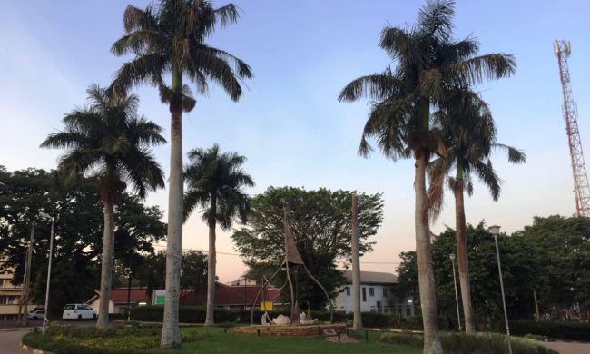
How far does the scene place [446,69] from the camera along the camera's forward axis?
59.1 feet

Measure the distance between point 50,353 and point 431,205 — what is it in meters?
14.1

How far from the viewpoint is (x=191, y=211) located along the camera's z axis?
35812 millimetres

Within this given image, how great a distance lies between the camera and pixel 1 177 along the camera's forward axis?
141ft

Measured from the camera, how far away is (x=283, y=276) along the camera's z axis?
43.8 meters

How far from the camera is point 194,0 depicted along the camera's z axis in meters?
18.9

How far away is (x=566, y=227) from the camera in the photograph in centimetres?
5247

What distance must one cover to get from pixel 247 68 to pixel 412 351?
1279 centimetres

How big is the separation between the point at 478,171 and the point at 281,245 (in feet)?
66.7

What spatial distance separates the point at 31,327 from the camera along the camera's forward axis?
37.9 meters

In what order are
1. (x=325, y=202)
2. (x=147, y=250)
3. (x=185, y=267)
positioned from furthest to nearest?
(x=185, y=267) > (x=147, y=250) > (x=325, y=202)

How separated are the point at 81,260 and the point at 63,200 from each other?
6.48m

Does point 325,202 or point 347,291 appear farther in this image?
point 347,291

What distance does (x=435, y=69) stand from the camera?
1720cm

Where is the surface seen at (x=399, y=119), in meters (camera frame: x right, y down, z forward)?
(3.75, -2.06, 17.52)

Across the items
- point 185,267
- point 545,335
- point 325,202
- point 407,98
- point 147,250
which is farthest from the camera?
point 185,267

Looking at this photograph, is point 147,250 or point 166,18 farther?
point 147,250

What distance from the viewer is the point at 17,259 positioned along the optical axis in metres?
45.1

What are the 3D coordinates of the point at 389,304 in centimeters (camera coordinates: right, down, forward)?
(1347, 1812, 6950)

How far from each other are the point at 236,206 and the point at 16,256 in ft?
77.5

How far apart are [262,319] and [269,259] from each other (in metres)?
17.3

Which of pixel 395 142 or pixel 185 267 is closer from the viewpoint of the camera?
pixel 395 142

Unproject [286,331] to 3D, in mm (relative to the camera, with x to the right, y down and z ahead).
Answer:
(-408, 7330, 23172)
